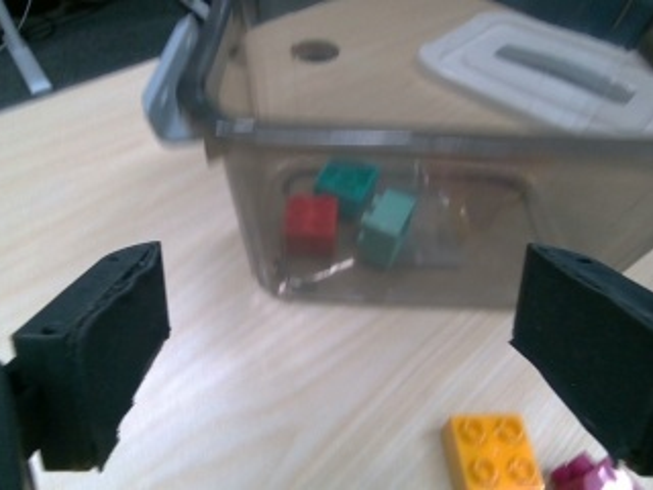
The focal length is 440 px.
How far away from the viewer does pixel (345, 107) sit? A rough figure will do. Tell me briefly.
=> 12 in.
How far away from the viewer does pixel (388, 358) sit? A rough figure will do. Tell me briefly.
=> 9 in.
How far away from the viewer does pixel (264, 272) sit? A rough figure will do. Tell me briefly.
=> 9 in.
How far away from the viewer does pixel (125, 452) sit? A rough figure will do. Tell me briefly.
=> 8 in.
